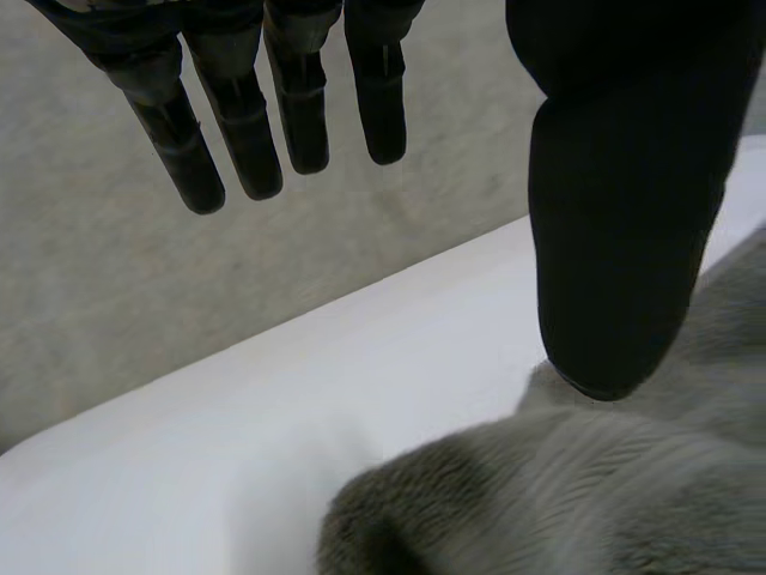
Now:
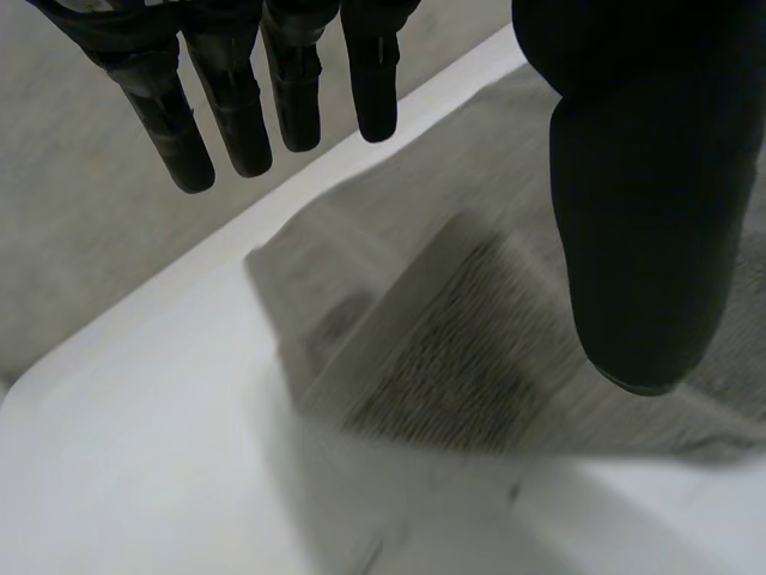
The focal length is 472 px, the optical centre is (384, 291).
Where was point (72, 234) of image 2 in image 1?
[104, 319]
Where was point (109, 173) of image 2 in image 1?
[155, 269]
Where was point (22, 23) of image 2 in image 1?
[121, 135]
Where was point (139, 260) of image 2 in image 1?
[159, 355]
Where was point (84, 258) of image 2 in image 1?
[108, 343]
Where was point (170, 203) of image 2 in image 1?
[204, 306]
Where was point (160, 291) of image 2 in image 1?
[167, 396]
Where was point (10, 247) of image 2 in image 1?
[44, 321]
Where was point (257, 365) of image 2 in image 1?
[213, 548]
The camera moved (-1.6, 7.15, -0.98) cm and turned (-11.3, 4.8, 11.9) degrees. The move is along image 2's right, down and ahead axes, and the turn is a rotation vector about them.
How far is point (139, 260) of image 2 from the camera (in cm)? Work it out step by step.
In image 1: (159, 355)
Lens distortion: small
With the camera's turn undone = (159, 355) rotated by (11.3, -4.8, -11.9) degrees = (122, 313)
Parallax in y = 313 − 260 = 53 px
Pixels from centre = 313 − 291 = 22 px
Depth = (focal length × move down − pixels from centre × move ahead) / parallax = (472 × 7.15 − 22 × (-0.98)) / 53 = (3374.8 − (-21.56)) / 53 = 3396.36 / 53 = 64.1 cm
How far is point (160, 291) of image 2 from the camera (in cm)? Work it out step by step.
In image 1: (167, 396)
Lens distortion: small
With the camera's turn undone = (167, 396) rotated by (11.3, -4.8, -11.9) degrees = (143, 351)
Parallax in y = 351 − 291 = 60 px
Pixels from centre = 351 − 291 = 60 px
Depth = (focal length × move down − pixels from centre × move ahead) / parallax = (472 × 7.15 − 60 × (-0.98)) / 60 = (3374.8 − (-58.8)) / 60 = 3433.6 / 60 = 57.2 cm
